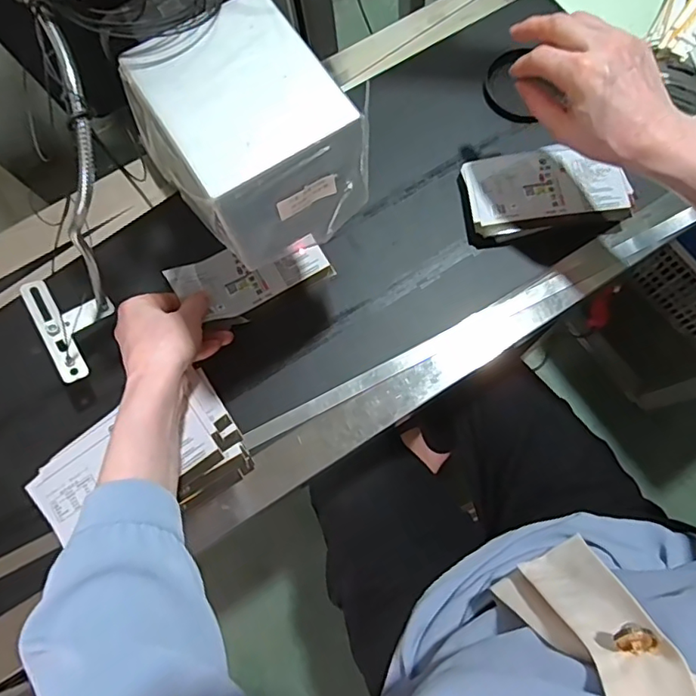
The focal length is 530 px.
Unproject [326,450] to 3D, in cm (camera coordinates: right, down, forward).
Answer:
(-1.8, 9.4, 50.0)

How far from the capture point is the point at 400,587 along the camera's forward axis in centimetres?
61.4

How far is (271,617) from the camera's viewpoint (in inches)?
42.98

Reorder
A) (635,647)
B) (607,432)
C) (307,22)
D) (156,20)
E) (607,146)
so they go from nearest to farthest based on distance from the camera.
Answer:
(635,647) < (156,20) < (607,146) < (307,22) < (607,432)

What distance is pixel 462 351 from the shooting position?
51.5 cm

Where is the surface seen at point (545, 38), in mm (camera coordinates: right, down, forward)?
(158, -247, 400)

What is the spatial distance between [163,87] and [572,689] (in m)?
0.388

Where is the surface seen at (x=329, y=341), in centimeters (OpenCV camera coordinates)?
(-1.7, -0.8, 52.3)

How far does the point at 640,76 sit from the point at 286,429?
41.4 centimetres

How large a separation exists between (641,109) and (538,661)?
38.0cm

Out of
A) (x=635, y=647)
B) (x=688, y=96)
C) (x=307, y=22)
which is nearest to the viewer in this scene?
(x=635, y=647)

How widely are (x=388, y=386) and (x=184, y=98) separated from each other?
305 mm

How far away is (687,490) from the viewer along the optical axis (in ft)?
3.581

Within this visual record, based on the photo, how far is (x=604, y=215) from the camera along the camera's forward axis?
0.519 meters

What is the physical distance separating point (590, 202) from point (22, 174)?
1.167 metres

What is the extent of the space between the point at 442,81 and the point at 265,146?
15.31 inches

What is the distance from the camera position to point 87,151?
315mm

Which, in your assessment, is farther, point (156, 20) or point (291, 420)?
point (291, 420)

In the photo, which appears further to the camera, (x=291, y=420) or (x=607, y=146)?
(x=291, y=420)

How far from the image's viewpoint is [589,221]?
1.668 ft

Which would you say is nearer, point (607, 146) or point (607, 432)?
point (607, 146)

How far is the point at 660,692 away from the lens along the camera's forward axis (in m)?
0.242

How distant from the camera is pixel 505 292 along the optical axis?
536mm
